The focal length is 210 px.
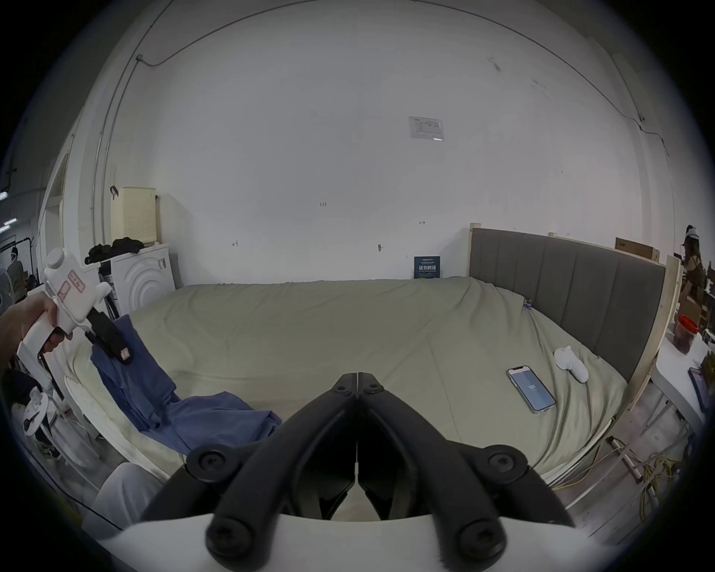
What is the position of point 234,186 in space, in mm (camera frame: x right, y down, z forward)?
(-843, -682, 1189)

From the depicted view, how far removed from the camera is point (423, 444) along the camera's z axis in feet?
0.175

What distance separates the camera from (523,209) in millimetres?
1175

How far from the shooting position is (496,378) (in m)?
0.379

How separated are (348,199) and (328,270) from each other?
46.4cm

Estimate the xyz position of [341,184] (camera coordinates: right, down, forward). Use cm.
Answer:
(-9.9, -61.6, 118.9)

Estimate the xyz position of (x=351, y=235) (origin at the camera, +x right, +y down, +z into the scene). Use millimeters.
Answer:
(-39, -314, 1283)

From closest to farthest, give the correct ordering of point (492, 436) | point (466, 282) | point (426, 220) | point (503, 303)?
point (492, 436), point (503, 303), point (466, 282), point (426, 220)

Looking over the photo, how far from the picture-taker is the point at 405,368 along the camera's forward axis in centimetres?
44.9

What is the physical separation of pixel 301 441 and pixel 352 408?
31 mm

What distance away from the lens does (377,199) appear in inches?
47.68

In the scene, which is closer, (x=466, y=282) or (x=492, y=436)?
(x=492, y=436)

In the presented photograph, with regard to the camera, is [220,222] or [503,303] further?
[220,222]

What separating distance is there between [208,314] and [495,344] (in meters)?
1.025

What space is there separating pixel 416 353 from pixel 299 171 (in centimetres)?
122.2

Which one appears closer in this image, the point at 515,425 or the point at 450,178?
the point at 515,425

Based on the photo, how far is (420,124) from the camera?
104.5 centimetres

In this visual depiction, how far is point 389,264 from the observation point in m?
1.332

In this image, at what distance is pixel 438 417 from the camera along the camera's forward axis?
1.032ft

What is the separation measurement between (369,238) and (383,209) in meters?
0.195

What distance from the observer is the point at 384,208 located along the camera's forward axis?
1.228 meters

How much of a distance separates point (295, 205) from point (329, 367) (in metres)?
1.086

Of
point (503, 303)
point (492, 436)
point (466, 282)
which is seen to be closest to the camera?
point (492, 436)
